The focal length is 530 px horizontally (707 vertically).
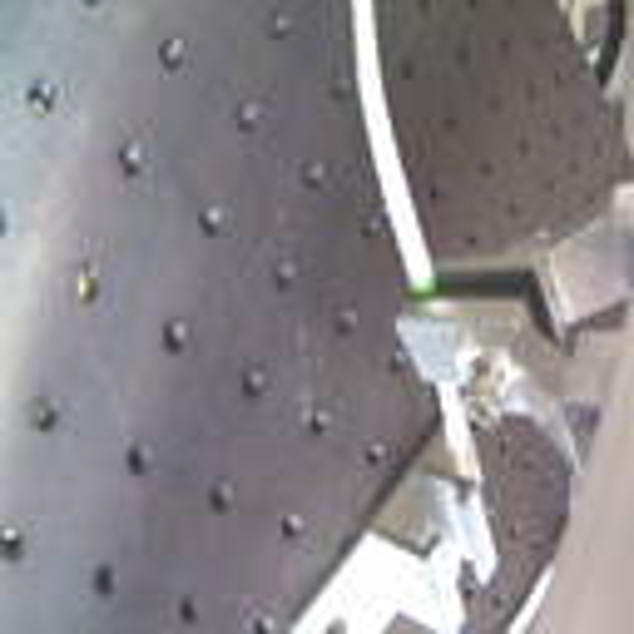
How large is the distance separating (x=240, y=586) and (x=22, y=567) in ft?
0.192

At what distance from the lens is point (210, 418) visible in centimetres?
13.3

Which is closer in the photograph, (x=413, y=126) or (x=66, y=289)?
(x=66, y=289)

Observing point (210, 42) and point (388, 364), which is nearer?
point (210, 42)

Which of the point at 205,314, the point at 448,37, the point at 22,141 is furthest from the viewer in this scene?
the point at 448,37

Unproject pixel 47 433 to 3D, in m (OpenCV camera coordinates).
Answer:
(-0.061, 0.019, 0.109)

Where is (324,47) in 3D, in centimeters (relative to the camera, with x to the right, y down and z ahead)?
(0.3, -6.4, 15.5)

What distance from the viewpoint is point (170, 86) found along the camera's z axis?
126 mm

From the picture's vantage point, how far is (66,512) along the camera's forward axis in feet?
0.364

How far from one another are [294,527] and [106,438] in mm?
58

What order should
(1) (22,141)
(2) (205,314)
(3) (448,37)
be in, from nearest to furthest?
(1) (22,141), (2) (205,314), (3) (448,37)

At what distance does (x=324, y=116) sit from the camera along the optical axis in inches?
6.11

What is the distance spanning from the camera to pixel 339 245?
6.23 inches

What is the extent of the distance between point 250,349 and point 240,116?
4.8 cm

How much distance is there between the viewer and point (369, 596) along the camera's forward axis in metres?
0.163

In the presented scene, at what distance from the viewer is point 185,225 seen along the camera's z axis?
0.129 m

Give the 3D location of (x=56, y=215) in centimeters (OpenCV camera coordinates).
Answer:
(-5.9, -1.8, 11.0)

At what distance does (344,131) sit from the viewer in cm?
16.0

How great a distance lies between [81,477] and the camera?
113mm

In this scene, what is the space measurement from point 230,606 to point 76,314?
0.071 m

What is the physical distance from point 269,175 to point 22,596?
104 millimetres

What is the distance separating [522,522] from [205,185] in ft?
0.589

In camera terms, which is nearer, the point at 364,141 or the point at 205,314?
the point at 205,314
